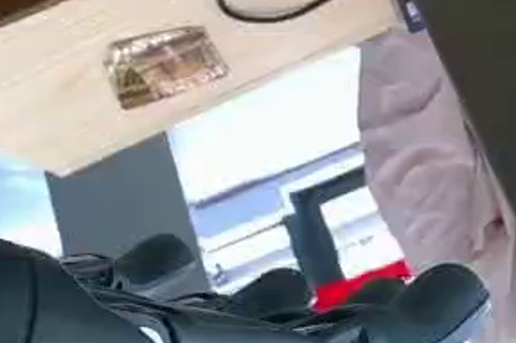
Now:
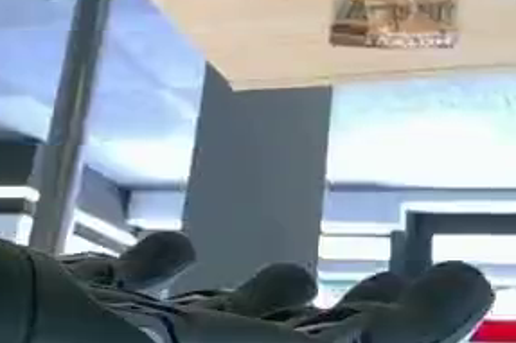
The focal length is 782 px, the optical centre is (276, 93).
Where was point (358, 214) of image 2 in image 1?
[246, 215]
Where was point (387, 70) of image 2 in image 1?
[185, 110]
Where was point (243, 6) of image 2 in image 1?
[34, 110]
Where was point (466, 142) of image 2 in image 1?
[313, 112]
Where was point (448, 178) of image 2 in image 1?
[311, 150]
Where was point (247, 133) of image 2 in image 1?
[101, 195]
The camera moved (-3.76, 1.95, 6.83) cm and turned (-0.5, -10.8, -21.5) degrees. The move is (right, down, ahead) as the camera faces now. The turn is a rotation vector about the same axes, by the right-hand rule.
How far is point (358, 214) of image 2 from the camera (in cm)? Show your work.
In image 1: (246, 215)
Lens distortion: small
Without the rotation = (246, 215) rotated by (0.5, 10.8, 21.5) degrees = (349, 217)
Parallax in x = 349 - 358 = -9 px, too small to triangulate
Depth: about 344.7 cm
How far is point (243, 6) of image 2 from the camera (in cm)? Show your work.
In image 1: (34, 110)
Lens distortion: small
Without the rotation = (34, 110) rotated by (0.5, 10.8, 21.5) degrees = (196, 43)
Parallax in x = 196 - 243 = -47 px
Pixels from centre = 196 - 276 = -80 px
Depth = (focal length * move right - pixels from centre * move ahead) / parallax = (782 * (-3.76) - (-80) * 6.83) / (-47) = (-2940.32 - (-546.4)) / (-47) = -2393.92 / (-47) = 50.9 cm
